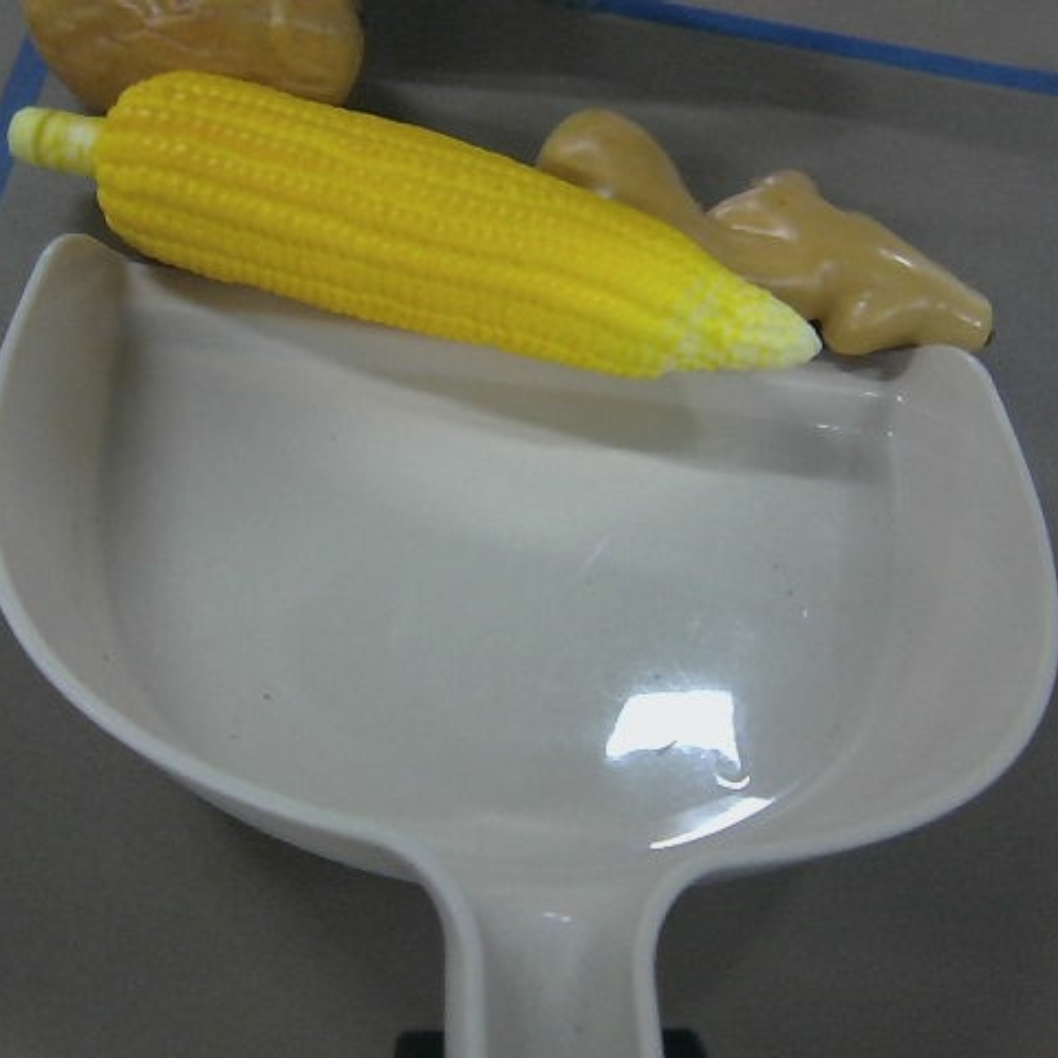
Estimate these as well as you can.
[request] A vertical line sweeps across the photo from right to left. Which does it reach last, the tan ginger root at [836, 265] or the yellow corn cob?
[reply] The yellow corn cob.
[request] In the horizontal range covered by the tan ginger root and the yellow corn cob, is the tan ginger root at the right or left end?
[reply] Right.
